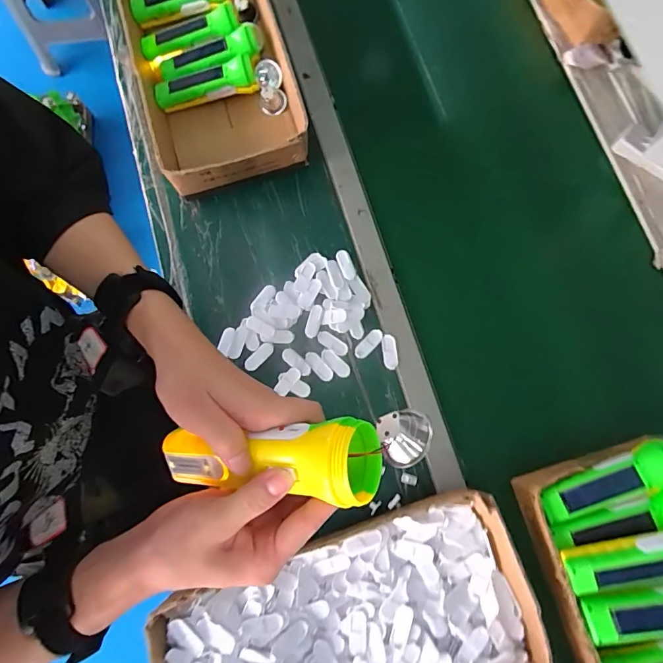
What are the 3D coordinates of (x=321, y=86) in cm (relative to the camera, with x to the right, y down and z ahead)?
(-1.6, -42.3, 73.6)

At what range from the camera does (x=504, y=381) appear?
0.844 metres

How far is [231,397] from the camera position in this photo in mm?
280

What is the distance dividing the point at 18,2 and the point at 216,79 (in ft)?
4.058

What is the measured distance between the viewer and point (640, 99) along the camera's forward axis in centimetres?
71.6

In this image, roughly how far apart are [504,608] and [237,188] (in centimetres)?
69.0

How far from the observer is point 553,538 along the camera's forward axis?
512mm

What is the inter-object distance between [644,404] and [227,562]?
2.534 feet

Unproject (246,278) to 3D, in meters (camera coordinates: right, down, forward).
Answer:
(-0.131, -0.082, 0.658)

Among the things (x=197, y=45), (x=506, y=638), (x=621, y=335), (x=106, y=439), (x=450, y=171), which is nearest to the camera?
(x=106, y=439)

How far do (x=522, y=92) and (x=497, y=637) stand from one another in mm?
891

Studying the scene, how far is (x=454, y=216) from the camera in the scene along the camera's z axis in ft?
2.956

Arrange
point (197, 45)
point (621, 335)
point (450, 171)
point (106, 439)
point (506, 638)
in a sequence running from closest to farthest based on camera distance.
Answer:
point (106, 439) < point (506, 638) < point (197, 45) < point (621, 335) < point (450, 171)

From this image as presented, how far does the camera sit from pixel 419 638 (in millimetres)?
511

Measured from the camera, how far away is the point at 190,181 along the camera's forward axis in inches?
24.98

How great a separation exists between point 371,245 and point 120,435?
0.432 m

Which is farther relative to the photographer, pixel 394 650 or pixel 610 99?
pixel 610 99

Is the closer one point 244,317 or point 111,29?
point 244,317

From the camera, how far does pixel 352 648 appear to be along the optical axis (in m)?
0.512

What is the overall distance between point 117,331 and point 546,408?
0.753m

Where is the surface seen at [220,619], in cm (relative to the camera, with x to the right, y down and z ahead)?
(-13.0, 33.9, 50.2)

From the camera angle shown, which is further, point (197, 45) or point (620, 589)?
point (197, 45)

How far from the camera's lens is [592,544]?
1.609 feet
